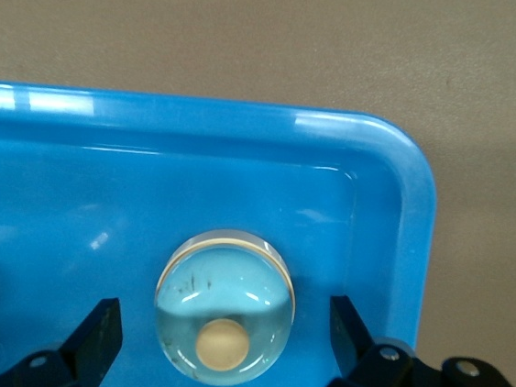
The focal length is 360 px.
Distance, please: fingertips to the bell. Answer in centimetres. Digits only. 2.7
